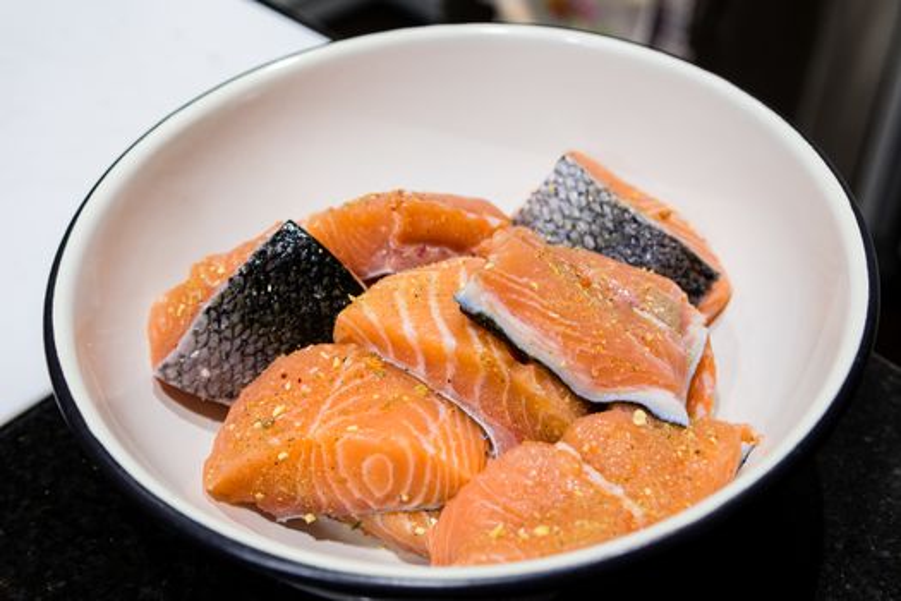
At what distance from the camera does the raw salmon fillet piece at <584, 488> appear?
Roughly 40.5 cm
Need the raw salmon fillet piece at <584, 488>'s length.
Roughly 9.4 cm
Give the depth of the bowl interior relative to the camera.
Roughly 56.0 cm
